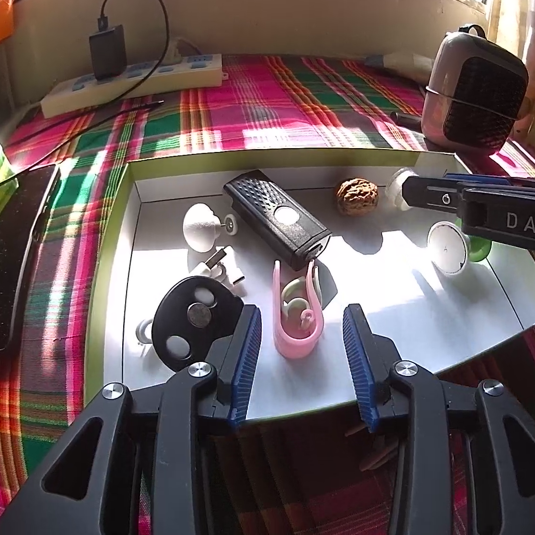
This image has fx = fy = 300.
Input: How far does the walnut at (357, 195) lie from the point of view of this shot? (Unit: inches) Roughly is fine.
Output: 7in
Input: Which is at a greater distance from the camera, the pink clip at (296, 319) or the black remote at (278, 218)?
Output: the black remote
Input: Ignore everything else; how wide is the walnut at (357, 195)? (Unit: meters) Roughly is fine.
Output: 0.03m
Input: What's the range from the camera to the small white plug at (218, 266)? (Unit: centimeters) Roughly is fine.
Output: 15cm
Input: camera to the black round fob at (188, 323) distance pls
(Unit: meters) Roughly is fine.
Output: 0.11m
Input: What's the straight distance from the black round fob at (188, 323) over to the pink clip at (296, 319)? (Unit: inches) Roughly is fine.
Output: 2in
